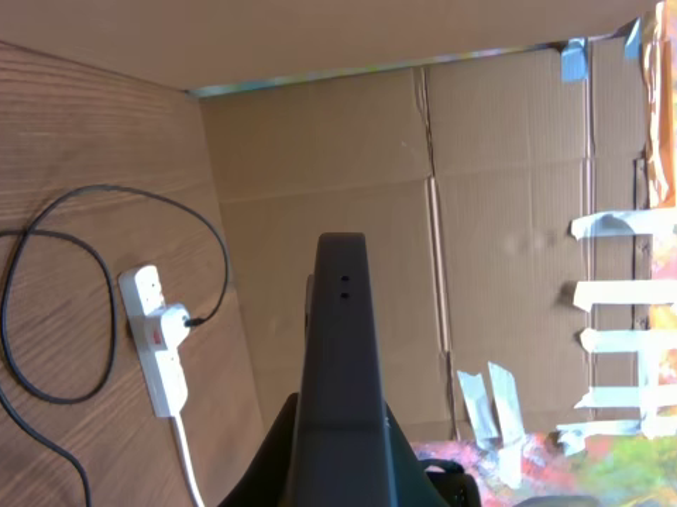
What depth would a depth sensor at the camera report for pixel (13, 147) (cm)? Answer in a sentence.
Answer:
Pixel (13, 147) appears at a camera distance of 43.3 centimetres.
How far away does pixel (641, 486) sit from the point where this was shot (cm)? Answer in a sentence.
Answer:
The distance between the lens and pixel (641, 486) is 104.3 centimetres.
camera to pixel (587, 451) distance pls
(Unit: cm) Answer in a sentence.
Answer:
The z-distance from the camera to pixel (587, 451) is 102.8 centimetres.
What distance separates pixel (123, 295) from the camera (cm)? Answer in a sentence.
Answer:
The depth of pixel (123, 295) is 57.3 centimetres.
What distance separates pixel (251, 42) from the camera (cm)? Answer in a sentence.
Answer:
The distance from the camera to pixel (251, 42) is 56.7 centimetres.
i need the depth for pixel (587, 372)
(Unit: cm) Answer in a sentence.
Answer:
In this image, the depth of pixel (587, 372) is roughly 98.1 centimetres.
how about pixel (81, 393), is it farther than 28 centimetres from the camera
Answer:
yes
